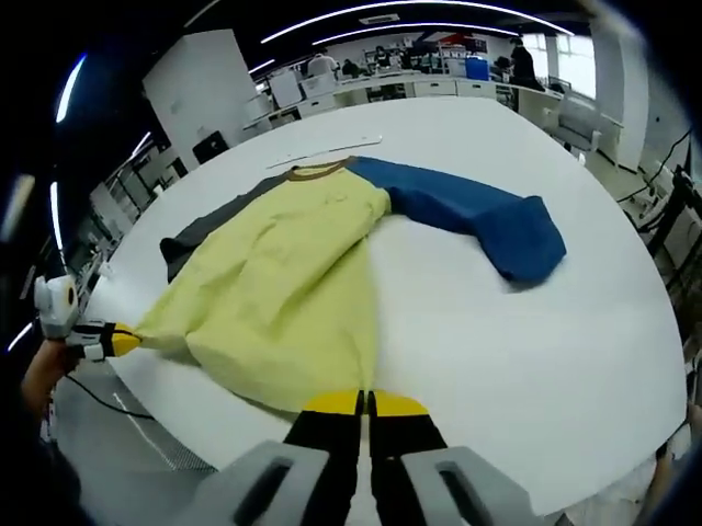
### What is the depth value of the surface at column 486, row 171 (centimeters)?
About 28.4 centimeters.

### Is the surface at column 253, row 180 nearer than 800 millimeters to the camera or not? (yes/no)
Yes.

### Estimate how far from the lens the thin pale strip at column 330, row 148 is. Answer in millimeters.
About 466 millimeters.

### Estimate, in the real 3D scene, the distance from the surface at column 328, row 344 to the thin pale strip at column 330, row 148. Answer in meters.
About 0.470 meters.

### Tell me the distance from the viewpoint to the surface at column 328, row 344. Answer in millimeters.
About 161 millimeters.

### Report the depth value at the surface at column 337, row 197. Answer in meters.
About 0.303 meters.

